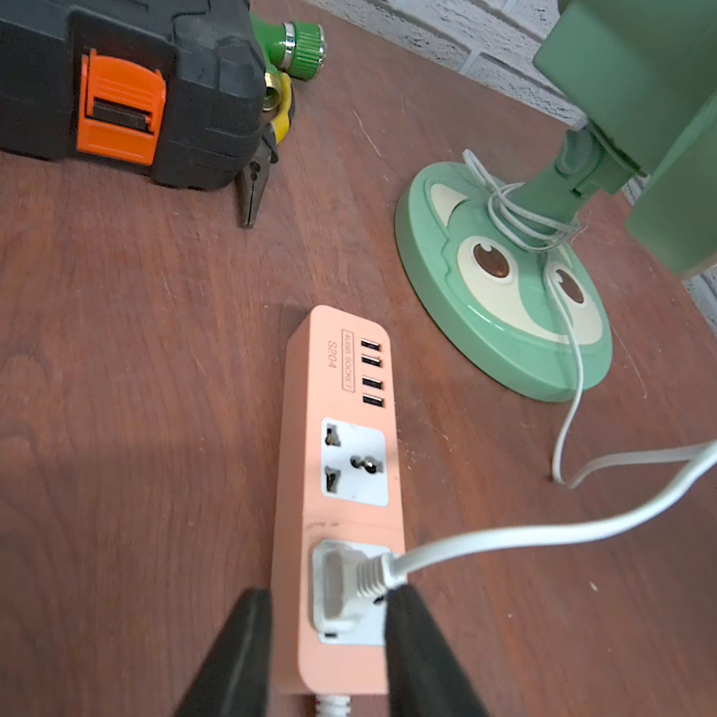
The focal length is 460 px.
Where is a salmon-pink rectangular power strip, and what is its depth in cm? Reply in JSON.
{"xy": [339, 474], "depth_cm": 19.1}
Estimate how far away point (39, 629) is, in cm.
15.0
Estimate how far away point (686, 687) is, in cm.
27.2
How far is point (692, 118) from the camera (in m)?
0.244
